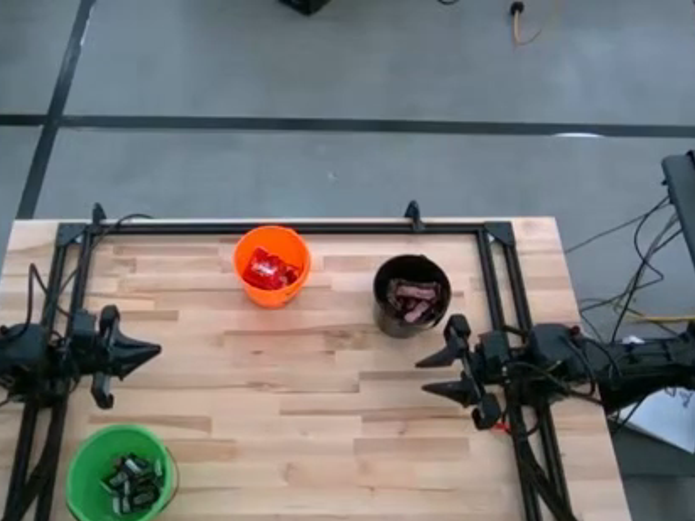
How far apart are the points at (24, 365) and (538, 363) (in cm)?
76.9
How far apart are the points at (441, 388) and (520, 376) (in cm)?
13.1
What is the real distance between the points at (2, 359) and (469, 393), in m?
0.731
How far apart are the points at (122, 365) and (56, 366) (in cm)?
10.0
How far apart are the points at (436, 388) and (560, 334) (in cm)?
19.6
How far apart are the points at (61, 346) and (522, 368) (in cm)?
73.2
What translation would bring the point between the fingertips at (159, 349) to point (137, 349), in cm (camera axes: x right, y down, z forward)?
-3.3, -0.1, -1.3
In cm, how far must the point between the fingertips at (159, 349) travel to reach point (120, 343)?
6.3
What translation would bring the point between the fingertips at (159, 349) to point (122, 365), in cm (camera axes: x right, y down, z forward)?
-5.9, 2.4, -0.7
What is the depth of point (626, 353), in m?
0.856
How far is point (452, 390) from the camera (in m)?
0.836
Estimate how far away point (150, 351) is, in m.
0.874
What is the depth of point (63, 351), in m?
0.853
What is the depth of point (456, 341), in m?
0.876
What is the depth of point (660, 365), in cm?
86.1
